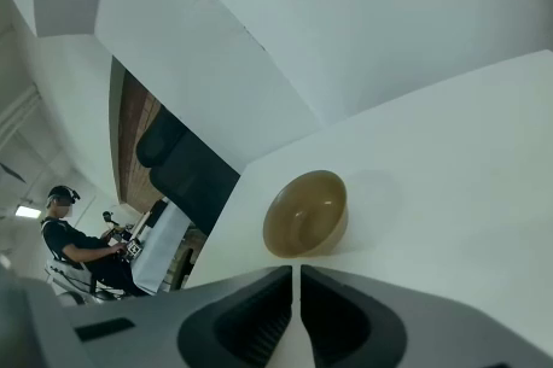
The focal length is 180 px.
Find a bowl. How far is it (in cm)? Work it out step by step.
Location: (306, 215)
Endpoints: (302, 175), (307, 254)
Size in pixels = √((307 − 302)² + (254 − 175)²) = 79 px
Actual size ≈ 10.4 cm
Distance from the camera = focal length × actual size ÷ size in pixels = 180 × 10.4 ÷ 79 = 23.7 cm
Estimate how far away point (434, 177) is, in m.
0.177
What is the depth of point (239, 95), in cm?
40.6
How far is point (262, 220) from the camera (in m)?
0.334
